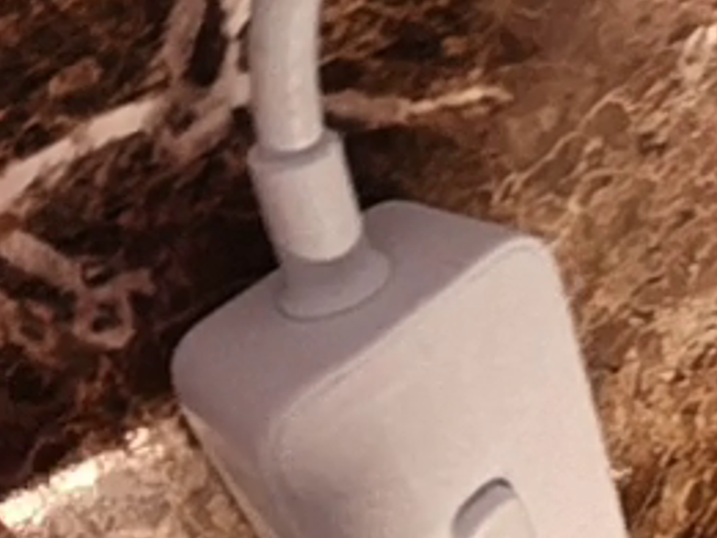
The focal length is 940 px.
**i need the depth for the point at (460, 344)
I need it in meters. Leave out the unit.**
0.104

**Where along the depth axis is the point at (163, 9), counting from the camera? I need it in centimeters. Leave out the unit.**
10.2

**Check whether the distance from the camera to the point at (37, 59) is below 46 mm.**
no

